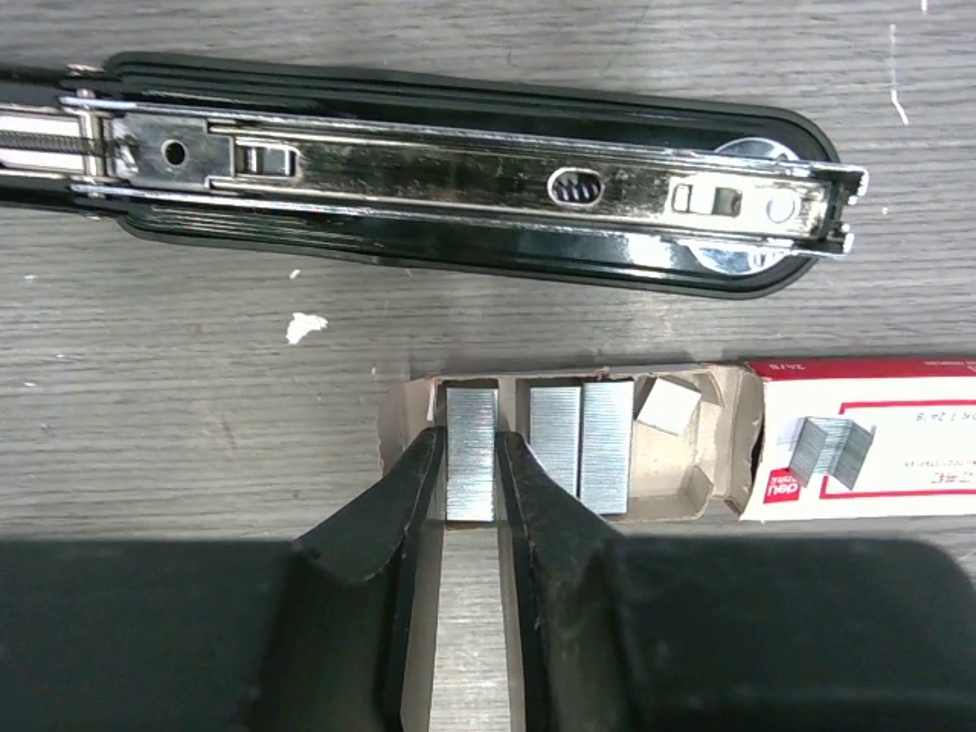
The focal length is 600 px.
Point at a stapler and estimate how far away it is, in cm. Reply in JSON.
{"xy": [459, 170], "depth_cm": 10.6}
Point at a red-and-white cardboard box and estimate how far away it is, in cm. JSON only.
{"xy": [862, 459], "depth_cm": 14.3}
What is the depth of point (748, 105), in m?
0.127
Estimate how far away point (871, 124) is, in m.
0.131
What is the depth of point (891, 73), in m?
0.128
